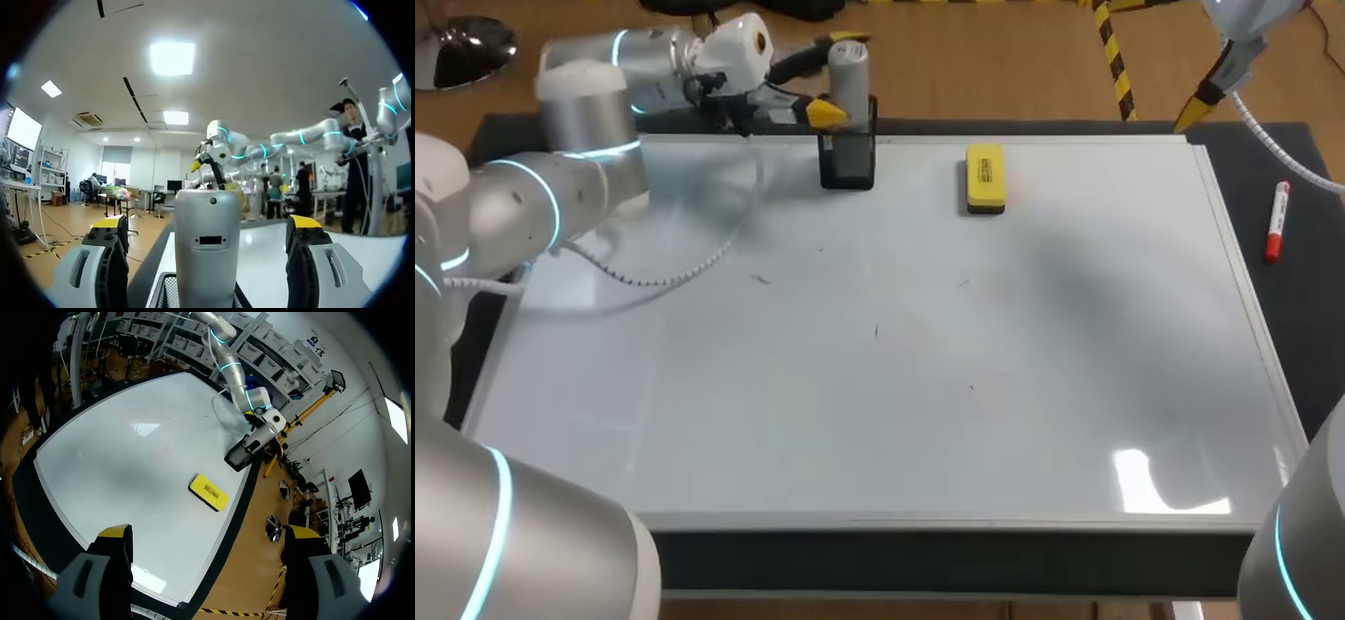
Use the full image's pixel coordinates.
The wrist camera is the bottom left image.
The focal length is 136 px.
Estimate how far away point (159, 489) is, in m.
0.311
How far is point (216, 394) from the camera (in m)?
0.637
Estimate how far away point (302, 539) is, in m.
0.062
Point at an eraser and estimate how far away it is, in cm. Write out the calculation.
Position in the image: (209, 492)
Endpoints: (192, 479), (226, 507)
Apparent span = √((226 - 192)² + (507 - 479)²) = 44 px
True span ≈ 11.7 cm
Distance from the camera = focal length × true span / apparent span = 136 × 11.7 / 44 = 36.2 cm
